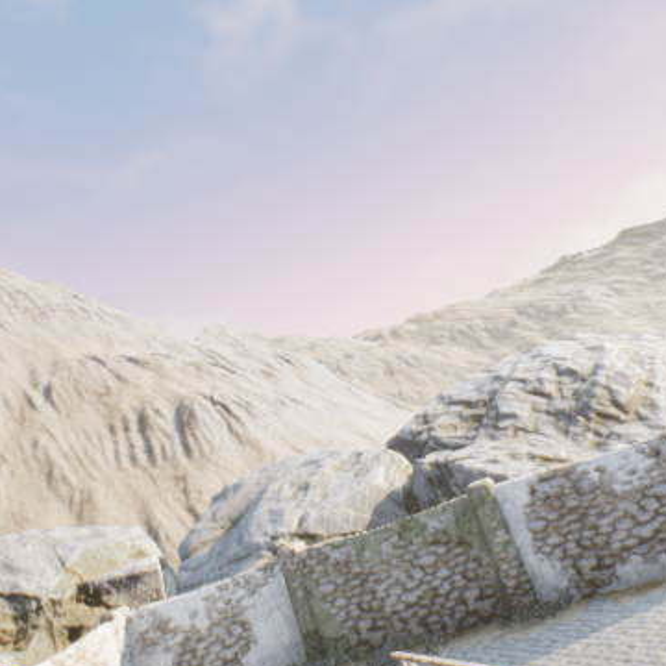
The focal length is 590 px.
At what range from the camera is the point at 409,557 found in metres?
18.0

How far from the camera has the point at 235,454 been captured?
48.1 metres

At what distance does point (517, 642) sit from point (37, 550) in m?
17.1

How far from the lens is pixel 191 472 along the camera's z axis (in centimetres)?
4568

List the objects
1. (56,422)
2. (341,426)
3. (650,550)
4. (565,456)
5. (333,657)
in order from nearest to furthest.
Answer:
(650,550)
(333,657)
(565,456)
(56,422)
(341,426)

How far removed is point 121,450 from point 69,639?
28.2 metres

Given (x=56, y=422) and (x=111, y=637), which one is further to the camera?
(x=56, y=422)

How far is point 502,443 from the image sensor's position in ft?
73.0

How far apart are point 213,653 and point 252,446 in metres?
30.0

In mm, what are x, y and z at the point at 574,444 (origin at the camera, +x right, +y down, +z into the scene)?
(8424, 3729, 21871)

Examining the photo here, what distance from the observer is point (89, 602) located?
2147cm

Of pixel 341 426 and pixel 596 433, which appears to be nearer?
pixel 596 433

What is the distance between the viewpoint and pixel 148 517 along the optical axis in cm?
4131

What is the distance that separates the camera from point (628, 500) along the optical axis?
52.1 ft

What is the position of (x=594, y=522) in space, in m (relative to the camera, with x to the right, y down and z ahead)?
(6.60, 4.63, 16.16)

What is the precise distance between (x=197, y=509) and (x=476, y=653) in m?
29.3

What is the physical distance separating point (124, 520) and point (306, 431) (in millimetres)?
17902

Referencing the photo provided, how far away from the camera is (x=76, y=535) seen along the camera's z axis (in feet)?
81.9

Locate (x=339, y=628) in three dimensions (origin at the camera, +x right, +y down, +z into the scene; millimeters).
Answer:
(152, 8265, 18738)

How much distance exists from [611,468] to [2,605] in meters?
19.3

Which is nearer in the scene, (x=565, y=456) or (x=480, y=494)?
(x=480, y=494)

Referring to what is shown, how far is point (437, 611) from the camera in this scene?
17664 millimetres

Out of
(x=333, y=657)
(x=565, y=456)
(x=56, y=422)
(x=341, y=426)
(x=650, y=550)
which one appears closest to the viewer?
(x=650, y=550)
